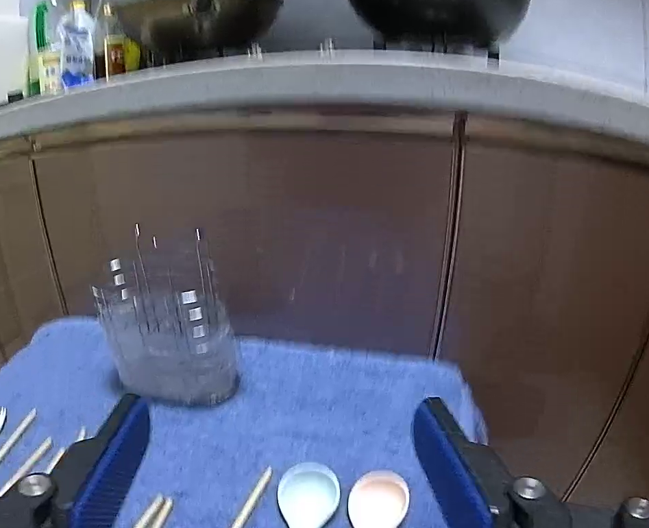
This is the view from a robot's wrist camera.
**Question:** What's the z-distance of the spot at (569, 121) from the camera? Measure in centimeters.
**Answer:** about 35.5 centimeters

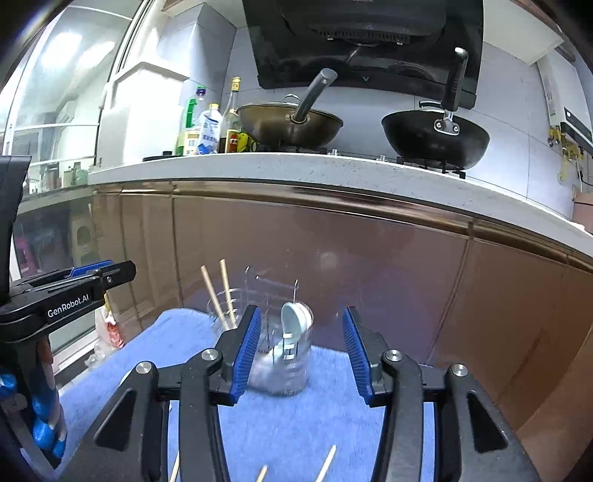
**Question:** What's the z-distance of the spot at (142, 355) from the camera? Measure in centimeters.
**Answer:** about 31.4 centimeters

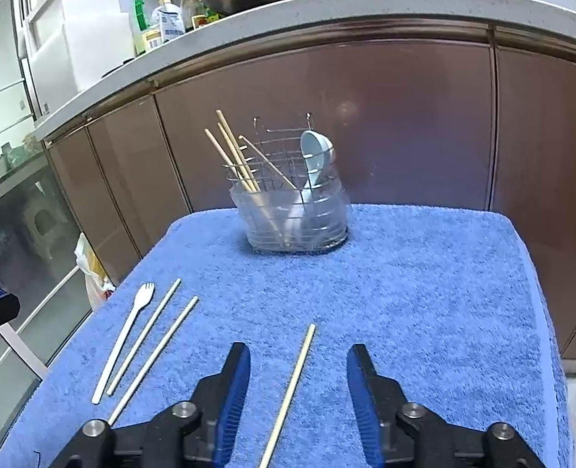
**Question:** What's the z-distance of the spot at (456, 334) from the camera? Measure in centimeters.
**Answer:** about 24.6 centimeters

